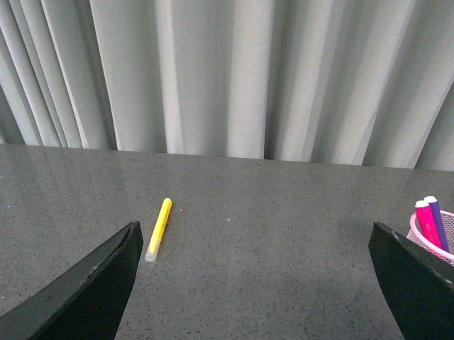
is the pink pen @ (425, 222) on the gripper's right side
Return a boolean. true
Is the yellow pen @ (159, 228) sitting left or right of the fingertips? left
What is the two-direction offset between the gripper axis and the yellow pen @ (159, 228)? left by 0.112 metres, down by 0.222 metres
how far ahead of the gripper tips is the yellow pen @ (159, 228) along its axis 0.259 metres
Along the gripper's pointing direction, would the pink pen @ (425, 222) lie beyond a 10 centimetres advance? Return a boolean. true
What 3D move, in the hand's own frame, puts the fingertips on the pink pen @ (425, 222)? right by 0.240 metres, down by 0.158 metres, forward by 0.196 metres
